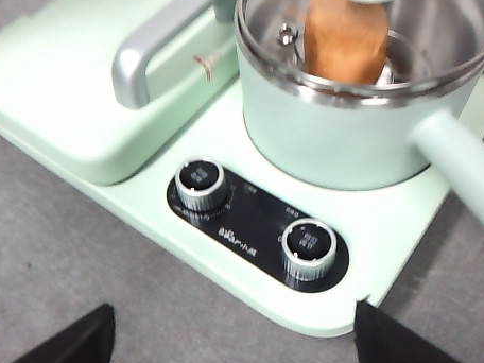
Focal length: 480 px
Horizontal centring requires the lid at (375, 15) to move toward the left.
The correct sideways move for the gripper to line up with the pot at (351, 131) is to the right.
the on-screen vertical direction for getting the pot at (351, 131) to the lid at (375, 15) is up
